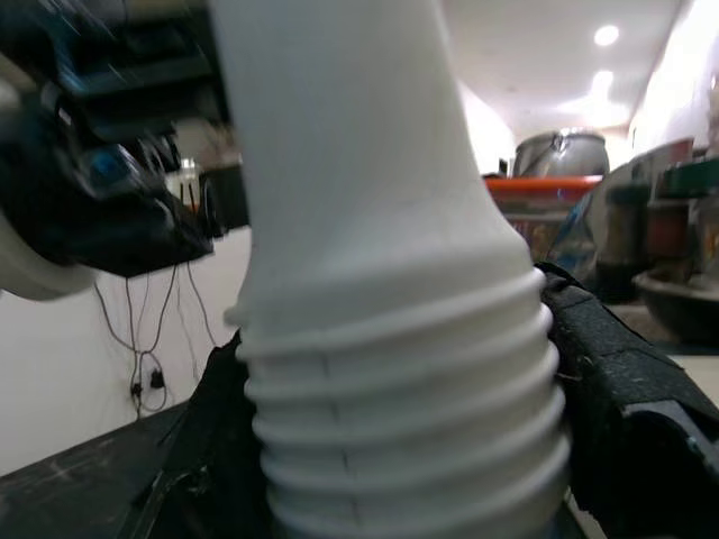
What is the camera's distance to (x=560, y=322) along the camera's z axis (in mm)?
69

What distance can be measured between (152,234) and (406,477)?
8.9cm

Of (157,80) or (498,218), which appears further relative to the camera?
(157,80)

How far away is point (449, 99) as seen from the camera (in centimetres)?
6.1

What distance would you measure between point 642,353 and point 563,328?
1.1 cm

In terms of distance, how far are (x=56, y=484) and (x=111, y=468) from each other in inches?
1.43

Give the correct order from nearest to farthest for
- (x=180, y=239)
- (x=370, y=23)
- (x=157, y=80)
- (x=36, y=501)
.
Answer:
(x=370, y=23) < (x=157, y=80) < (x=180, y=239) < (x=36, y=501)

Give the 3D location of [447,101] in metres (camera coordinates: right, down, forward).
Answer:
(0.012, -0.022, 0.061)

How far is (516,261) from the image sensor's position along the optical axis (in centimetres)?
6.1

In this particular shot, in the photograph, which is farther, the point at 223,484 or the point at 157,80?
the point at 157,80

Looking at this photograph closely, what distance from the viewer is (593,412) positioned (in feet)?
0.199

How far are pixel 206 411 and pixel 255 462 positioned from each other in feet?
0.034

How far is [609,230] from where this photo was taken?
3.087 ft

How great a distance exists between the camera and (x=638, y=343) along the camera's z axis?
6.5 cm

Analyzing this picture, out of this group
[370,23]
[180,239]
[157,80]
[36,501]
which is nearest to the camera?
[370,23]

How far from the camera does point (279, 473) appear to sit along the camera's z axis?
0.061m

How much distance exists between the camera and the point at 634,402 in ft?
0.185

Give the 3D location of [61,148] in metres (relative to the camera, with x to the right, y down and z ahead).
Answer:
(-0.064, -0.025, 0.096)

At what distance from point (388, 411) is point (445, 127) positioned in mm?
37

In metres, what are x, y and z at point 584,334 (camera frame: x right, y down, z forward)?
(0.033, 0.010, 0.067)

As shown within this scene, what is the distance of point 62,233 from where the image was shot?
0.110 metres

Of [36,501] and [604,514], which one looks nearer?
[604,514]
